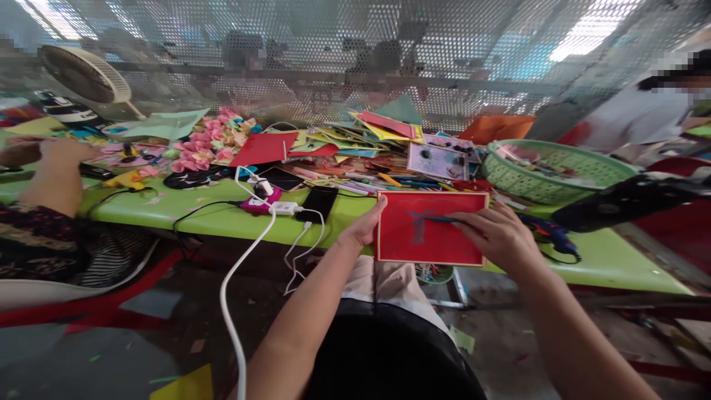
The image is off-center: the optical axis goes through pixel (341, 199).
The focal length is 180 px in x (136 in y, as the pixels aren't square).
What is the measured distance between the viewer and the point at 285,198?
460 millimetres

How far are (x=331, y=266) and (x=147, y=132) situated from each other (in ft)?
3.10

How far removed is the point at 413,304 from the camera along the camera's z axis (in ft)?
1.56

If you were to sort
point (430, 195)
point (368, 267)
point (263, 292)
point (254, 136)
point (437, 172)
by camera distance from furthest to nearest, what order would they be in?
point (263, 292) > point (254, 136) > point (368, 267) > point (437, 172) > point (430, 195)

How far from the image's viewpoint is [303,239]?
14.51 inches

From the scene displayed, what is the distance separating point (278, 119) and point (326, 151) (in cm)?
43.1

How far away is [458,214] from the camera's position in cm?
29.5

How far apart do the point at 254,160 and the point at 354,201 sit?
1.186 ft

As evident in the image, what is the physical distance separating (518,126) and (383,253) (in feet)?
2.47

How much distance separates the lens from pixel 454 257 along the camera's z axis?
33.3cm

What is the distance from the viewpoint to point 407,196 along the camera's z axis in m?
0.34

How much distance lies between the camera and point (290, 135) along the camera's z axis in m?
0.66

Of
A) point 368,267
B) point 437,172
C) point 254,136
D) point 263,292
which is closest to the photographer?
point 437,172

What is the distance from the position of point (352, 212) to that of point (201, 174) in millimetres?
491

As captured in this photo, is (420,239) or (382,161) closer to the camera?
(420,239)

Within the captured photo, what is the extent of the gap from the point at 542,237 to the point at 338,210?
1.466 ft

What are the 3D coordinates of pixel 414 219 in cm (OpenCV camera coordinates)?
(14.0, 5.0, 33.7)

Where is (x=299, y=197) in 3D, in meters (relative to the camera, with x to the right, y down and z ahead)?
(-0.110, -0.009, 0.464)

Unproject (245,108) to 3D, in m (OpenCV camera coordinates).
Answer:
(-0.398, -0.506, 0.729)

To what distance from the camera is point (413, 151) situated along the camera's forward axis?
52.2 cm

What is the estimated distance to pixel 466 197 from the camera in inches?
12.78

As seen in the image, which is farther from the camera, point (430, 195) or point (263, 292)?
point (263, 292)

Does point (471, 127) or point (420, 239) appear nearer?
point (420, 239)
